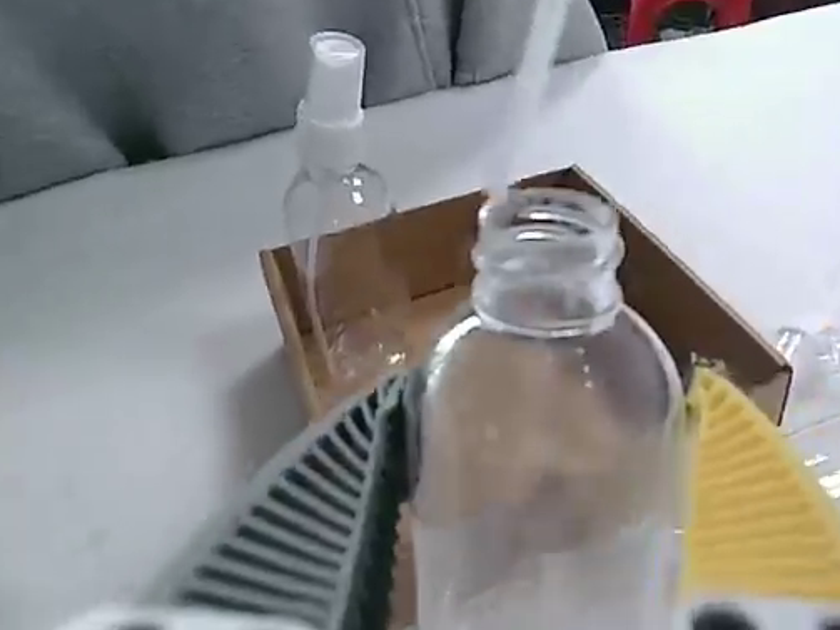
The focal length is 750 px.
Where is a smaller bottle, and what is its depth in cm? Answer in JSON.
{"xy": [331, 156], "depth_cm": 26.4}
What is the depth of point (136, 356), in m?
0.363
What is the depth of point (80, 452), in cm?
31.8
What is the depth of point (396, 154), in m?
0.507
